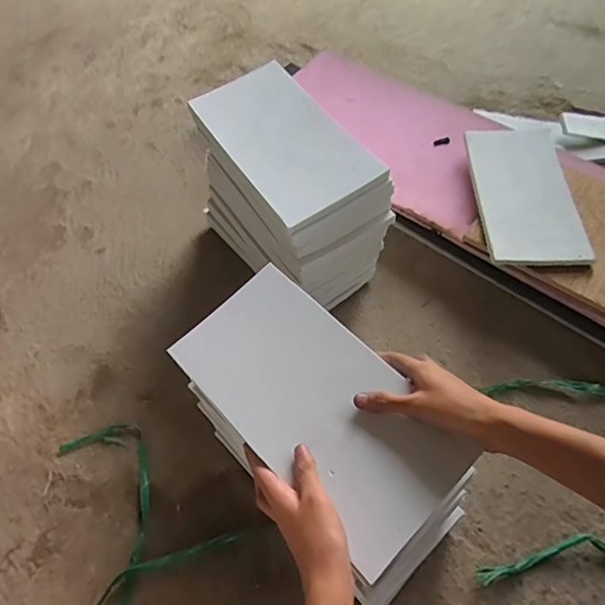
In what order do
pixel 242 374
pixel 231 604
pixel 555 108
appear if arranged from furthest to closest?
1. pixel 555 108
2. pixel 231 604
3. pixel 242 374

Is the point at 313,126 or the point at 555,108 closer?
the point at 313,126

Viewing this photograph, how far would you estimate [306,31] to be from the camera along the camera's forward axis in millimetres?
1194

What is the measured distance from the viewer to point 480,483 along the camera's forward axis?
592 mm

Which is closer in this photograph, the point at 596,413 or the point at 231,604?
the point at 231,604

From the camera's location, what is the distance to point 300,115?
62.8 centimetres

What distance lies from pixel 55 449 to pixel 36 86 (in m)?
0.903

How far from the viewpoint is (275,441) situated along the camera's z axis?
43.5 centimetres

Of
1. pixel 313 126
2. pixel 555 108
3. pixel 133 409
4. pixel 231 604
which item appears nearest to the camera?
pixel 231 604

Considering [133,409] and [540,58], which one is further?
[540,58]

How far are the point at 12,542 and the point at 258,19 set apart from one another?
47.76 inches

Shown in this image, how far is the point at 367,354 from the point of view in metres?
0.460

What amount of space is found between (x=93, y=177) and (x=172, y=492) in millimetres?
638

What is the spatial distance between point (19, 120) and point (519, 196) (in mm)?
1021

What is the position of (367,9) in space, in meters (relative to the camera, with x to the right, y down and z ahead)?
(0.161, -0.731, 1.238)

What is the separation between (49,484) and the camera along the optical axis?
62.0cm

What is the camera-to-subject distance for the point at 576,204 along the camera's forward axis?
0.726 meters

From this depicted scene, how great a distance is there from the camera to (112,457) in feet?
2.071

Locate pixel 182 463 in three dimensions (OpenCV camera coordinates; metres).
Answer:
(-0.152, 0.204, 0.629)

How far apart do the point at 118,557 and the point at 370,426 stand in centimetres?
35.5

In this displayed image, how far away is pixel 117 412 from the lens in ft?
2.207

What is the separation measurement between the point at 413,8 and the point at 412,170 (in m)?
0.697

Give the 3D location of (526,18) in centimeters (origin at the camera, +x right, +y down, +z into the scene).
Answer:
(54.2, -68.8, 120.4)
